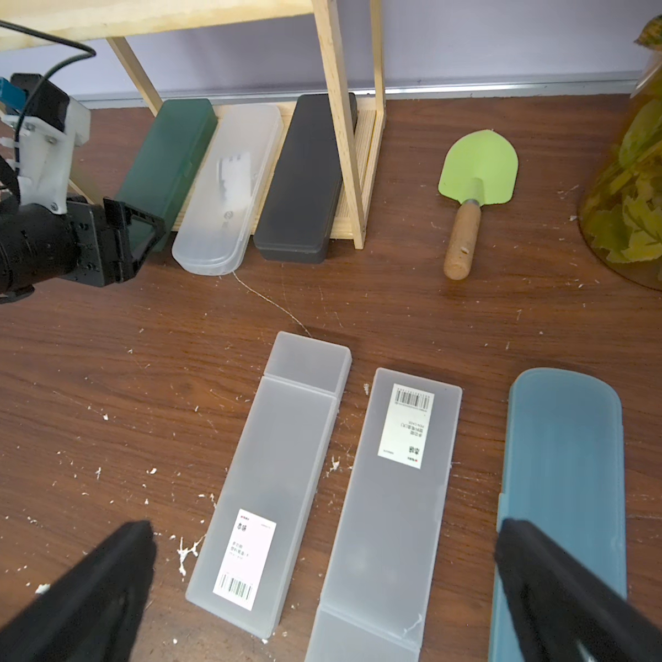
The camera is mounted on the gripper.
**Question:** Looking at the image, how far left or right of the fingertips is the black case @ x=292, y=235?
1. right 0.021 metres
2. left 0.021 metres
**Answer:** 2.

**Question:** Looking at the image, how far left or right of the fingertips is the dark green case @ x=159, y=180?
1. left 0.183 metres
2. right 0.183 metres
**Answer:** 1.

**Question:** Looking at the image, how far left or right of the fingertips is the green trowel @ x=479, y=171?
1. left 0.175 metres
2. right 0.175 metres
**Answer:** 2.

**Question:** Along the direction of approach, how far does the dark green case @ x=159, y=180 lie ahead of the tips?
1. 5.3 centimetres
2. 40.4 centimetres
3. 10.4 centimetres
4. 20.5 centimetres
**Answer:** 2.

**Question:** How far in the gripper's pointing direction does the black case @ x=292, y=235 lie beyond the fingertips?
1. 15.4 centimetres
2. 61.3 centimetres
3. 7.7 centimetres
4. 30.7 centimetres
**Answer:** 4.

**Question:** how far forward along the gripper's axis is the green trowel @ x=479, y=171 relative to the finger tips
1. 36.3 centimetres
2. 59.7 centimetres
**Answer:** 1.

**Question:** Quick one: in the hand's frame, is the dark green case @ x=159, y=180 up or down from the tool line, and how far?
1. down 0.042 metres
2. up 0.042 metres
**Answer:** 2.

